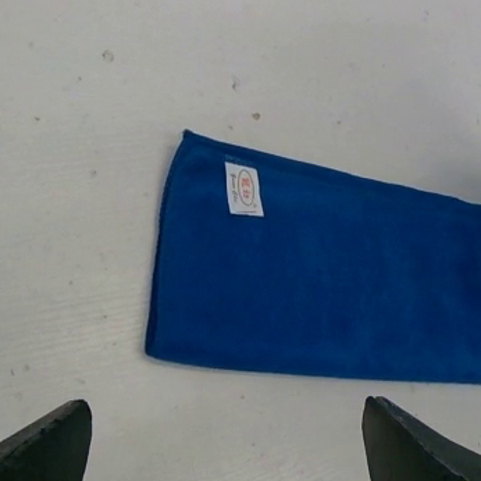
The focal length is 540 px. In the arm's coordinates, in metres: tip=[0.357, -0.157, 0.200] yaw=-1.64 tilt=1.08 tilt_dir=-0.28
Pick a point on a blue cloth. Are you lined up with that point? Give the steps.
Blue cloth: pixel (362, 277)
Spot straight below the gripper: (117, 414)
Error right in the image ≈ 0.169 m
Error up in the image ≈ 0.102 m
Image right, in the arm's axes = (cos(yaw), sin(yaw)) = (cos(-1.64), sin(-1.64)) = (-0.069, -0.998)
Image up, in the arm's axes = (-sin(yaw), cos(yaw)) = (0.998, -0.069)
Move = error right × image right + error up × image up = 0.169 × (-0.069, -0.998) + 0.102 × (0.998, -0.069) = (0.090, -0.176) m
Target = tip + move = (0.357, -0.157) + (0.090, -0.176) = (0.447, -0.333) m
Length of the move = √(0.090² + (-0.176)²) = 0.198 m
Lined up (within 0.02 m)? 0.198 ≥ 0.02, so no
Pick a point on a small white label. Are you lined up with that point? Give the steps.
Small white label: pixel (243, 189)
Spot straight below the gripper: (117, 414)
Error right in the image ≈ 0.075 m
Error up in the image ≈ 0.153 m
Image right, in the arm's axes = (cos(yaw), sin(yaw)) = (cos(-1.64), sin(-1.64)) = (-0.069, -0.998)
Image up, in the arm's axes = (-sin(yaw), cos(yaw)) = (0.998, -0.069)
Move = error right × image right + error up × image up = 0.075 × (-0.069, -0.998) + 0.153 × (0.998, -0.069) = (0.148, -0.085) m
Target = tip + move = (0.357, -0.157) + (0.148, -0.085) = (0.505, -0.242) m
Length of the move = √(0.148² + (-0.085)²) = 0.171 m
Lined up (within 0.02 m)? 0.171 ≥ 0.02, so no
